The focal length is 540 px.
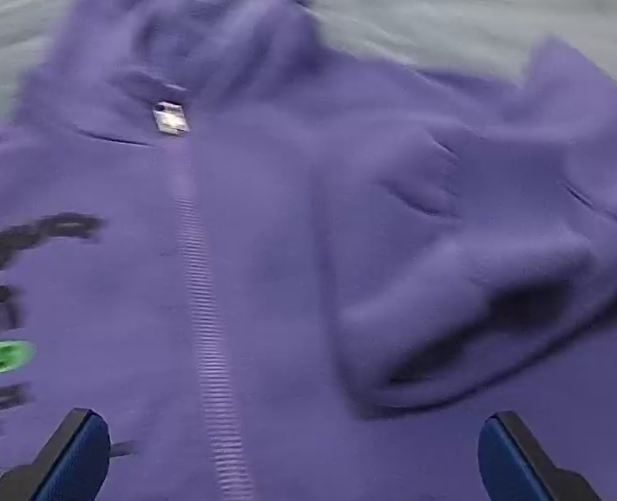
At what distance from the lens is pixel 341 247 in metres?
0.229

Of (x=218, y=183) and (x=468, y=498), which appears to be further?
(x=218, y=183)

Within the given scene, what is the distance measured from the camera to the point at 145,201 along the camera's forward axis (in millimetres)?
260

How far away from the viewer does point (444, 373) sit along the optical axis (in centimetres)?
20.0

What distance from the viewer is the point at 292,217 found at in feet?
0.833

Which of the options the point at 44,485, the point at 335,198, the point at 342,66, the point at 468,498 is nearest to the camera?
the point at 44,485

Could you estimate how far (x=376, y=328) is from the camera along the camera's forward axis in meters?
0.199

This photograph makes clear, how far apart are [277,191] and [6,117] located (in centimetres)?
22.6

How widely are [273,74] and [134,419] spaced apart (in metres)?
0.244

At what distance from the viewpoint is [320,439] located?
19.0cm

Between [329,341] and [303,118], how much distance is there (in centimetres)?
15.0

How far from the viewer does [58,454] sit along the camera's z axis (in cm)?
8.5

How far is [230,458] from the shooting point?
0.599 ft

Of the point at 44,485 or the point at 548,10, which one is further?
the point at 548,10

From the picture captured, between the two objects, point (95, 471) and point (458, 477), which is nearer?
point (95, 471)

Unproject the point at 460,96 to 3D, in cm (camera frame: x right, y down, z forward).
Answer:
(10.1, -10.3, 33.9)

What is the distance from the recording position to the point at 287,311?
221mm

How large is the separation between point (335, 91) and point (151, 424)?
240mm

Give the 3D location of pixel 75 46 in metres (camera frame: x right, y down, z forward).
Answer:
(-0.178, -0.159, 0.365)

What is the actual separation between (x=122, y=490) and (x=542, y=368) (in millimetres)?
174

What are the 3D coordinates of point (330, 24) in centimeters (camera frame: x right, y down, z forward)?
(1.9, -19.2, 42.7)

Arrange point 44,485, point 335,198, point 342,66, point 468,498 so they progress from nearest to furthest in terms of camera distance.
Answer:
point 44,485 → point 468,498 → point 335,198 → point 342,66

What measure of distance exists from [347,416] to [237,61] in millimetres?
251
